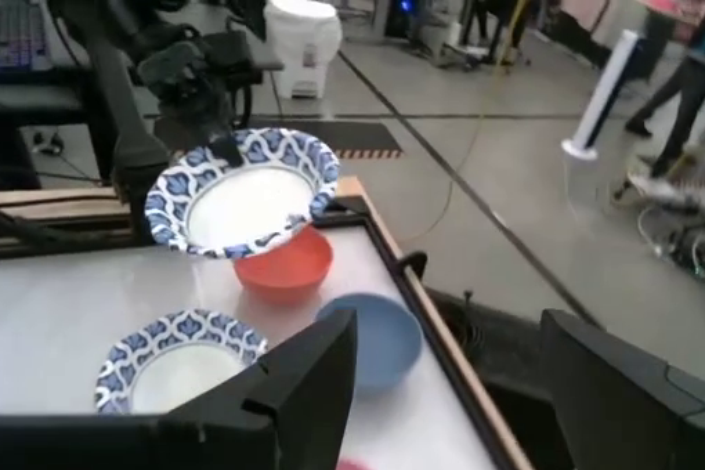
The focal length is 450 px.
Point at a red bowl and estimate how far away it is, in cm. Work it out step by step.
Location: (292, 284)
Opposite edges: (249, 290), (331, 251)
Span in pixels = √((331 - 249)² + (290 - 251)²) = 91 px
True span ≈ 14.9 cm
Depth = focal length × true span / span in pixels = 450 × 14.9 / 91 = 73.7 cm
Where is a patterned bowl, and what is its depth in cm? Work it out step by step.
Location: (227, 212)
Opposite edges: (152, 234), (335, 155)
Span in pixels = √((335 - 152)² + (234 - 155)²) = 199 px
True span ≈ 19.2 cm
Depth = focal length × true span / span in pixels = 450 × 19.2 / 199 = 43.4 cm
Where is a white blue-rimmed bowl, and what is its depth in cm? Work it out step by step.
Location: (277, 147)
Opposite edges: (153, 233), (334, 155)
Span in pixels = √((334 - 153)² + (233 - 155)²) = 197 px
True span ≈ 19.1 cm
Depth = focal length × true span / span in pixels = 450 × 19.1 / 197 = 43.6 cm
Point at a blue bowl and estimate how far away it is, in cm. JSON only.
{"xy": [390, 332], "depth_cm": 66.2}
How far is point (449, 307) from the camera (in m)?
1.336
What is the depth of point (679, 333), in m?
2.311
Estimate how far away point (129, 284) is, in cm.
68.9
